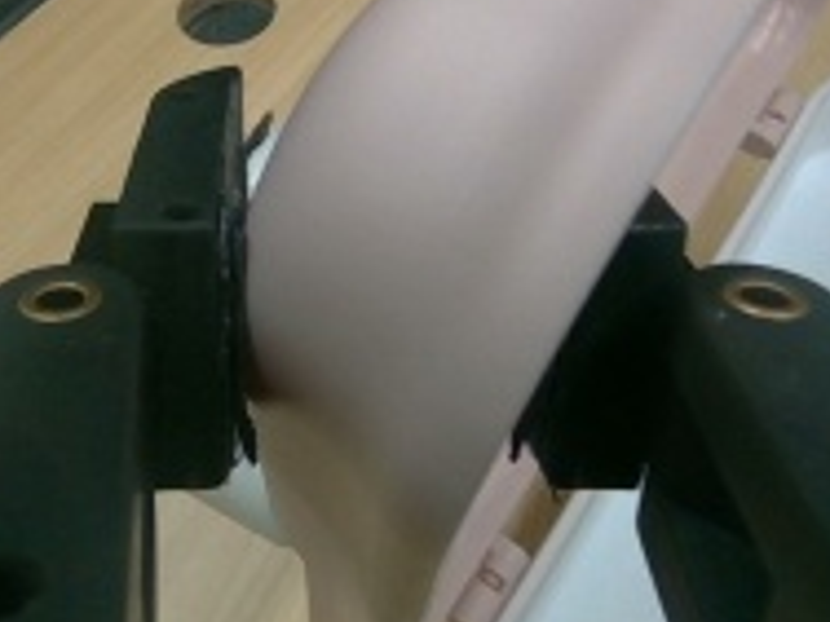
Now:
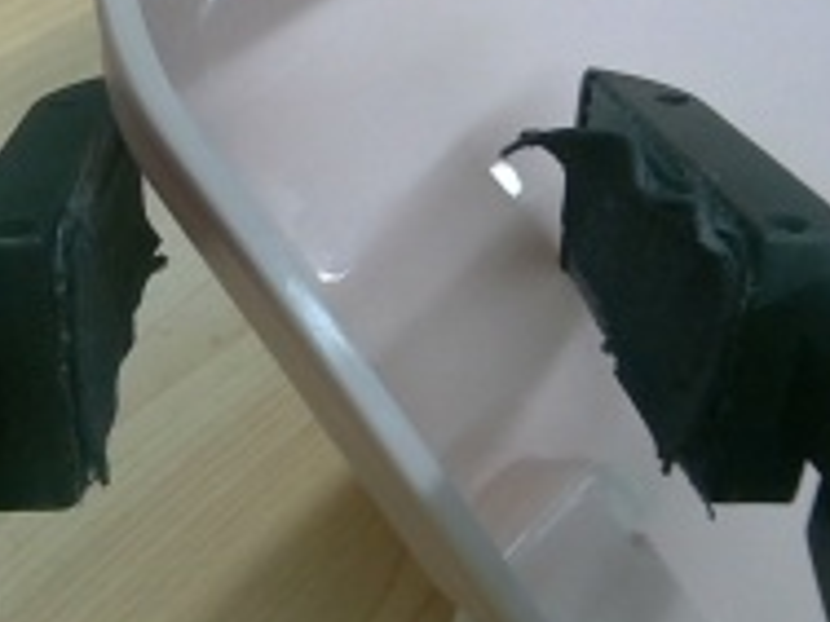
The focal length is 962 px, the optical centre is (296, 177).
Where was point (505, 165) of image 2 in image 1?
hidden
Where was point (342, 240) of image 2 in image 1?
hidden
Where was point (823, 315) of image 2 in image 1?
on the gripper
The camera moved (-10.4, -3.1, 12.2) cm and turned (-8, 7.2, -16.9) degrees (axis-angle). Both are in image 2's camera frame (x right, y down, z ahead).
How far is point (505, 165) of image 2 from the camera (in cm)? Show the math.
Match in image 1: hidden, so can't triangulate
Estimated depth ≈ 14.5 cm
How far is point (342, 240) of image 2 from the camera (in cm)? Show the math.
Match in image 1: hidden, so can't triangulate
Estimated depth ≈ 13.1 cm
